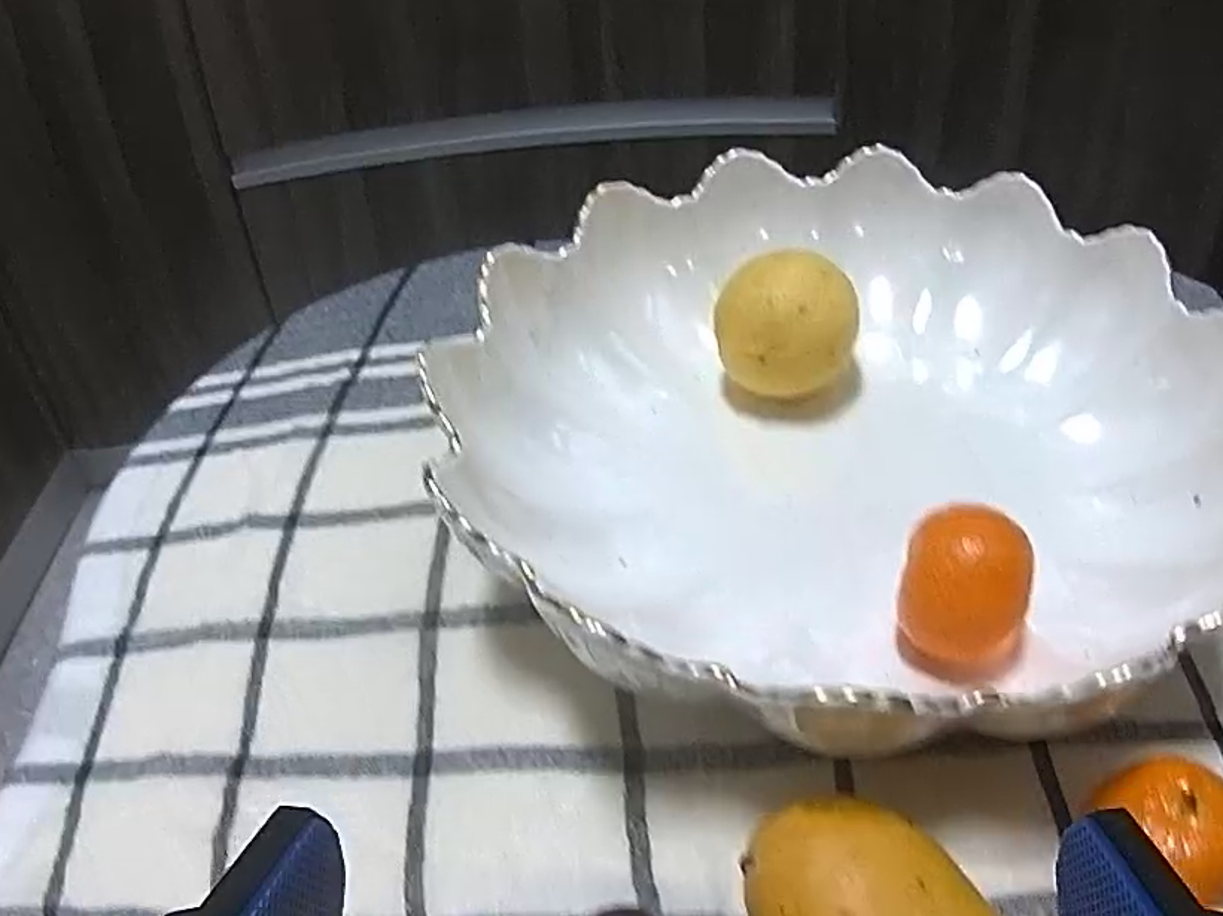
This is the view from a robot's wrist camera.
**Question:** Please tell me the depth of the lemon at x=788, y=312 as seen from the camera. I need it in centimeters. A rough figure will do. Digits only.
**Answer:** 31

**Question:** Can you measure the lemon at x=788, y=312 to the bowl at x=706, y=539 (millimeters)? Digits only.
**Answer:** 86

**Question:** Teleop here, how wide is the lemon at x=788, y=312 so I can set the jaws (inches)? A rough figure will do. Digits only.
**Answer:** 2

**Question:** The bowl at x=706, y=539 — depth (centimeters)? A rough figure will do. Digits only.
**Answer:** 30

